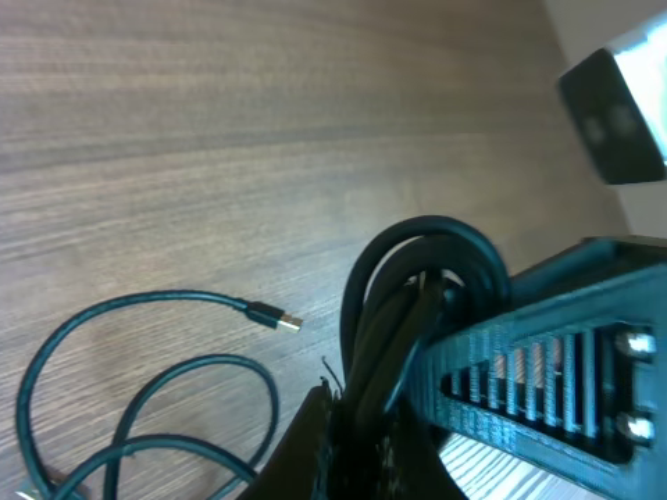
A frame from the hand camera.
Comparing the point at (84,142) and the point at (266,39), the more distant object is the point at (266,39).
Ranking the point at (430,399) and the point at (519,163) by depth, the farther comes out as the point at (519,163).
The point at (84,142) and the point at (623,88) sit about 31.4 cm from each other.
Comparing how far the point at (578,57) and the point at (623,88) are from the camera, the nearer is the point at (623,88).
